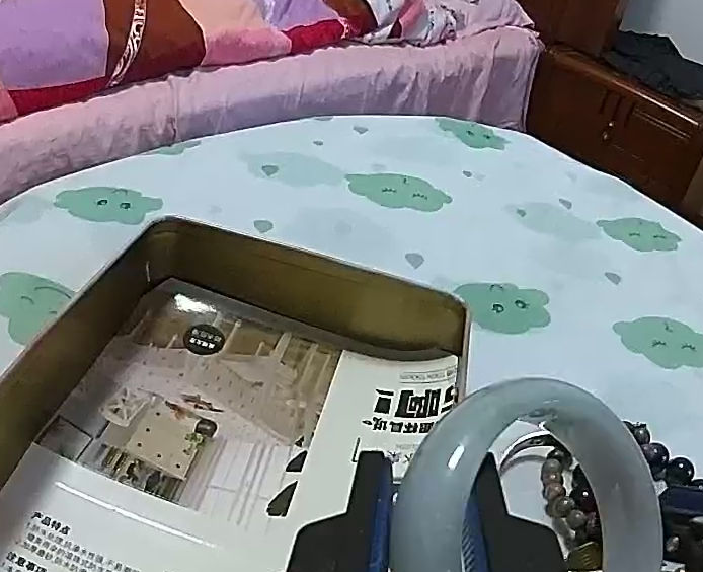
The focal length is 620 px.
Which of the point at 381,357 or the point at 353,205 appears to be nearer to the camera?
the point at 381,357

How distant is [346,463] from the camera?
23.8 centimetres

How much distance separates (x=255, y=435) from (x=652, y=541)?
159 mm

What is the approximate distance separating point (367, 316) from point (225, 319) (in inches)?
2.66

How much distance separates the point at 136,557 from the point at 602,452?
15.1 cm

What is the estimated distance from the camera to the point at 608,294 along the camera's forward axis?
0.365 m

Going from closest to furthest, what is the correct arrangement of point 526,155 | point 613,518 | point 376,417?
1. point 613,518
2. point 376,417
3. point 526,155

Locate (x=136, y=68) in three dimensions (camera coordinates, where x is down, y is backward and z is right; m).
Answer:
(-0.334, -0.885, -0.338)

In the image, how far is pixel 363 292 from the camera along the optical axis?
0.914 ft

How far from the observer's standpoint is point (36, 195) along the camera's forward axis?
347 millimetres

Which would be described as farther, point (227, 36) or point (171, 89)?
point (227, 36)

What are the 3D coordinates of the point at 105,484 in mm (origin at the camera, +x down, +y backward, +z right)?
(70, -206, -90)

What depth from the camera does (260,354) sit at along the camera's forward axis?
27.9 centimetres

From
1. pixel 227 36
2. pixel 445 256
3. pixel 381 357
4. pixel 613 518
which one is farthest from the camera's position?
pixel 227 36

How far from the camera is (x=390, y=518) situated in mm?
105

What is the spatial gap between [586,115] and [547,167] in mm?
1231

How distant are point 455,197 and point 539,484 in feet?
0.769

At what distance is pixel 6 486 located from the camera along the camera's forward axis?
0.193m

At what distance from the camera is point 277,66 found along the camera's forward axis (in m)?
1.073

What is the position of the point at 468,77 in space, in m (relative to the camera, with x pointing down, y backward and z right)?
(-0.501, -1.419, 0.272)

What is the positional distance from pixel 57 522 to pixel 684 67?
1849mm

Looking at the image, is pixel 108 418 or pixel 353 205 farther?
pixel 353 205

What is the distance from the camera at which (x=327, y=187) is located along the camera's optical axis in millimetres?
408
